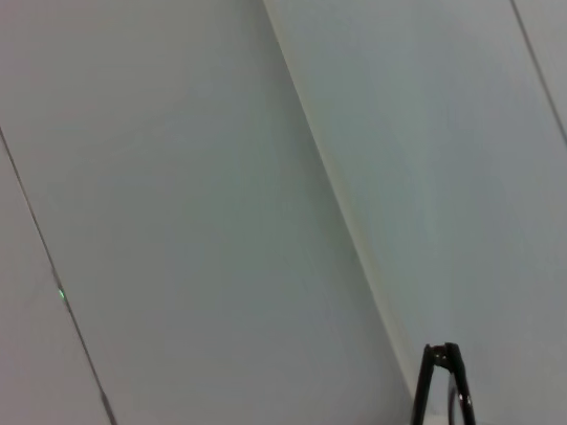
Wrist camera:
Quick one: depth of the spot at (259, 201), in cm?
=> 80.4 cm
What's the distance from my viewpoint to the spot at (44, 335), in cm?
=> 69.3 cm
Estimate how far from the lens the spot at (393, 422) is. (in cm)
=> 84.8 cm
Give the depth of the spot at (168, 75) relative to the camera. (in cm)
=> 78.1 cm
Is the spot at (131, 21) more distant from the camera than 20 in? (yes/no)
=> yes
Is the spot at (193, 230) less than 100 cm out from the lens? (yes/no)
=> yes
